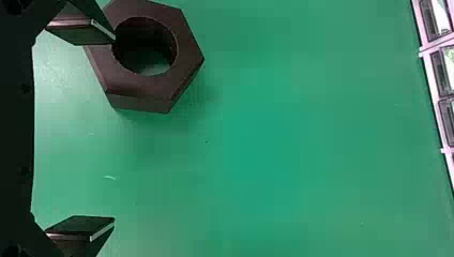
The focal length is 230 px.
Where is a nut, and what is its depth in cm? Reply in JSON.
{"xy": [149, 24], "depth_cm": 19.7}
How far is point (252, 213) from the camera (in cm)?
25.0
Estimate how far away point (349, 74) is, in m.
0.327
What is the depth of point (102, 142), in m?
0.215
